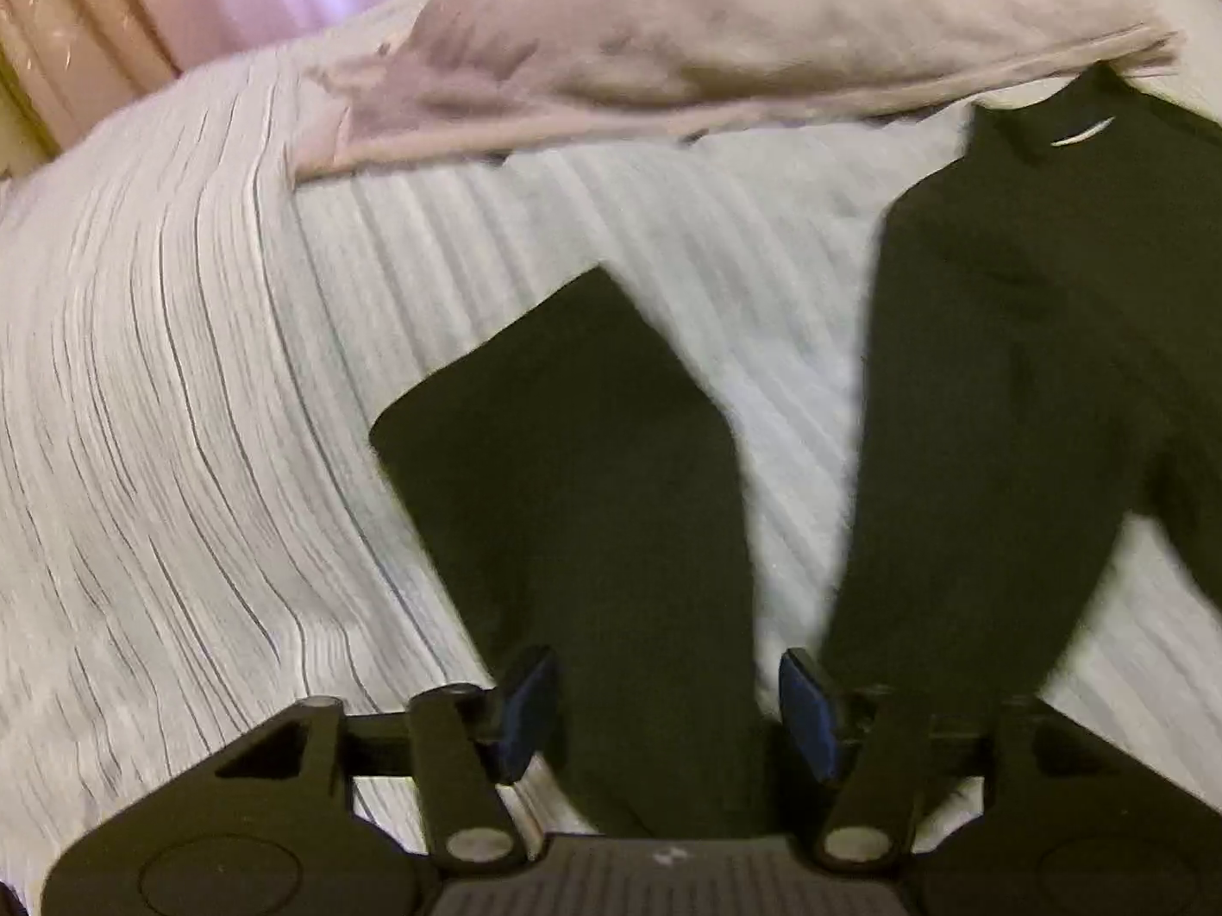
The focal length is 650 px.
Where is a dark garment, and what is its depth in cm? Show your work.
Position in the image: (563, 471)
Opposite edges: (480, 653), (743, 517)
Apparent size = √((743 − 480)² + (653 − 517)²) = 296 px
True size ≈ 10.1 cm
Distance = focal length × true size / apparent size = 650 × 10.1 / 296 = 22.2 cm
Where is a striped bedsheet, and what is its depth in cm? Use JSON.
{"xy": [204, 552], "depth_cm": 21.8}
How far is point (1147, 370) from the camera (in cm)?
22.3
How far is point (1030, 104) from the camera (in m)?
0.331
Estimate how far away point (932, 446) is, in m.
0.218
